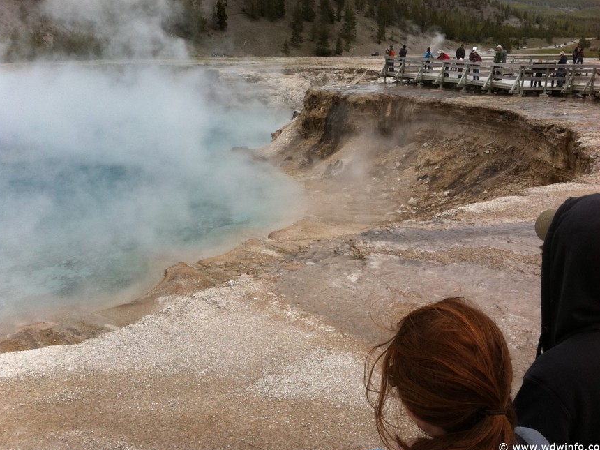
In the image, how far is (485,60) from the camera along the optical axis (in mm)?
20593

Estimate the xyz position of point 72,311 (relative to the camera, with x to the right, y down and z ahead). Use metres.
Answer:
(-3.43, 1.31, 7.61)

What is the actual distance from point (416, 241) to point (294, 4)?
167 feet

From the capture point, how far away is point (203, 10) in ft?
149

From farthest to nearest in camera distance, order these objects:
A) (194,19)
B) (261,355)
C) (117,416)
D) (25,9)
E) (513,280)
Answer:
(194,19) > (25,9) > (513,280) > (261,355) > (117,416)

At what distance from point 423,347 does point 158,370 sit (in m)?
3.42

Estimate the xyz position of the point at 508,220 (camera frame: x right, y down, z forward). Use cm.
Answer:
(279, -7, 674)

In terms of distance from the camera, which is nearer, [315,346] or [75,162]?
[315,346]

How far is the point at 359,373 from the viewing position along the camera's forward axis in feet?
12.9

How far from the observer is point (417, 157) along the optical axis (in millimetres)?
12962

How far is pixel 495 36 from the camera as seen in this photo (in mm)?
58426

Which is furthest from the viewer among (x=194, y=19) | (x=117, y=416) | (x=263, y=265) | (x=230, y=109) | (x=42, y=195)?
(x=194, y=19)

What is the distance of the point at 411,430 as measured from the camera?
318cm

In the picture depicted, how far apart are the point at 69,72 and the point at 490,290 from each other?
27.3 m

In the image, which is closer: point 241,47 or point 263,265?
point 263,265

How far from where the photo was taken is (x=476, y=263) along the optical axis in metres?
5.69

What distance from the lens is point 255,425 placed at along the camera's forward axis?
340cm

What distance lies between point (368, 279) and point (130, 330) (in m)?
2.54

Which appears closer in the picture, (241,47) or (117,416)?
(117,416)

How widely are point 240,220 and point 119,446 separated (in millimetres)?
8317

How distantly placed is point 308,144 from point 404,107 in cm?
375

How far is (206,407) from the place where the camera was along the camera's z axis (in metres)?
3.62

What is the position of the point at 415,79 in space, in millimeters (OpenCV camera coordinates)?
(3790, -4784, 16476)
